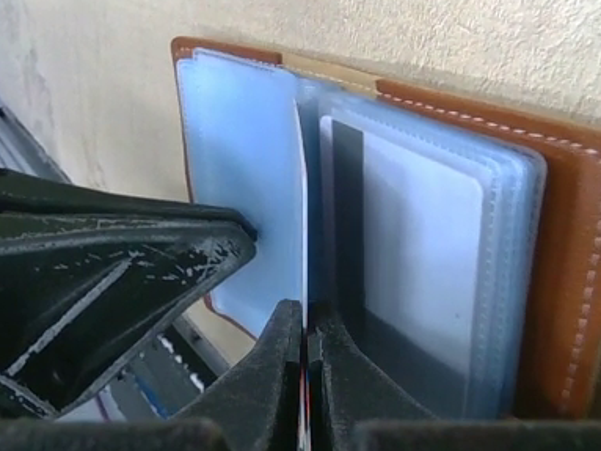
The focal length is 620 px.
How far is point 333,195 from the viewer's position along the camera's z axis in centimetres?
14.5

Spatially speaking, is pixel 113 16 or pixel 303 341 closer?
pixel 303 341

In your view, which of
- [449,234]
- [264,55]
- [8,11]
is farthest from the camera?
[8,11]

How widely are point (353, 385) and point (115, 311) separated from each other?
0.371ft

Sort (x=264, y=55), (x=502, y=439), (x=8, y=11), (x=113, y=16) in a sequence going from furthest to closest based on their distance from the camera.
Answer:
(x=8, y=11) > (x=113, y=16) > (x=264, y=55) > (x=502, y=439)

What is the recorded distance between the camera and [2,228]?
16.4 cm

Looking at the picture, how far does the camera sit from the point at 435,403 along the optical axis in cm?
13.0

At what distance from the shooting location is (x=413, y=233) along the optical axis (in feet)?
0.402

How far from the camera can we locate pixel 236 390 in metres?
0.089

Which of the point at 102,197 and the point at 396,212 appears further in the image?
the point at 102,197

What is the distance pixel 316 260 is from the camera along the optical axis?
0.496 ft

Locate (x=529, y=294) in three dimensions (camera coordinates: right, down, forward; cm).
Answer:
(4.2, 1.3, 11.1)

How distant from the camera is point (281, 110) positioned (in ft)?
0.521

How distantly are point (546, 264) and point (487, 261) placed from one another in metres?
0.010

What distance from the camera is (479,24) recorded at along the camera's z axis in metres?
0.111

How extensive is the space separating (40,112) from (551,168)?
437 mm

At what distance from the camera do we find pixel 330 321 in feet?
0.408

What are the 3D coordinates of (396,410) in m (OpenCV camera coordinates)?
(0.013, 0.025, 0.081)

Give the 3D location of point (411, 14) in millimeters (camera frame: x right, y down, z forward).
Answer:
(22, -42, 124)

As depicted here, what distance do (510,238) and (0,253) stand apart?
0.127 metres

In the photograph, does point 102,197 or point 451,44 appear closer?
point 451,44

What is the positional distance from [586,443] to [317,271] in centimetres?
12.0

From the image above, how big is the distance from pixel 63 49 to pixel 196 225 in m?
0.235
